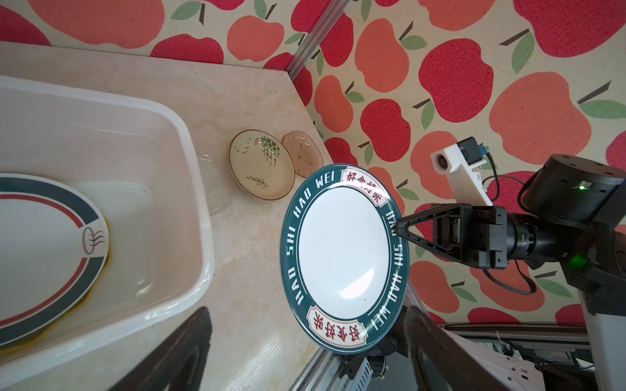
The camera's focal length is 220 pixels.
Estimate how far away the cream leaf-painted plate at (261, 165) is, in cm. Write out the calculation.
Actual span ≈ 17.9 cm
Opposite edges: (239, 133), (283, 196)
Apparent span = √((283 - 239)² + (196 - 133)²) = 77 px
Depth = focal length · actual span / apparent span = 220 · 17.9 / 77 = 51.1 cm
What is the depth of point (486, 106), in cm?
52.1
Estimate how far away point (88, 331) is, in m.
0.17
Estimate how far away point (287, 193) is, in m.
0.54
